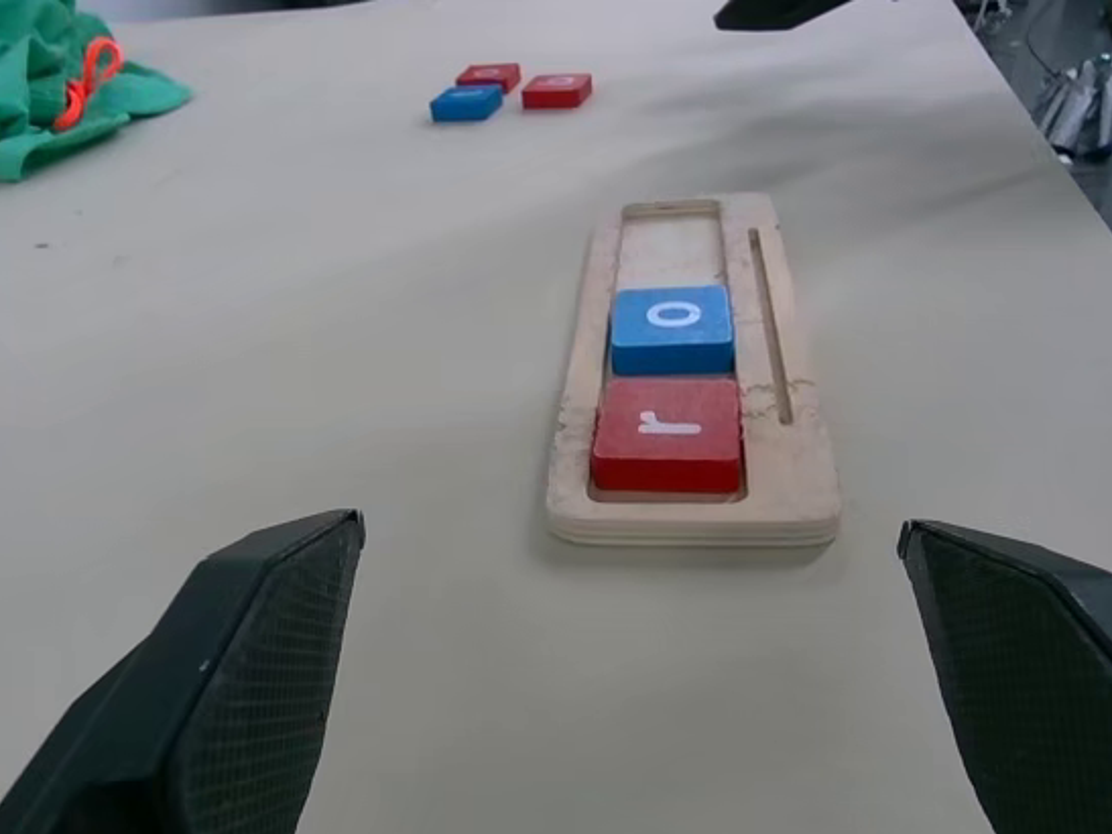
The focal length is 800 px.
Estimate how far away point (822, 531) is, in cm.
15.8
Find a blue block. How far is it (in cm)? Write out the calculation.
Location: (667, 330)
Endpoints: (612, 332), (732, 329)
Apparent size = sqrt((732 - 612)^2 + (332 - 329)^2) = 120 px
Physical size: about 3.0 cm
Distance from the camera = focal length * physical size / apparent size = 800 * 3.0 / 120 = 20.0 cm
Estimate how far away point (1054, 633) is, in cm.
7.1
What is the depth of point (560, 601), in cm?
15.6
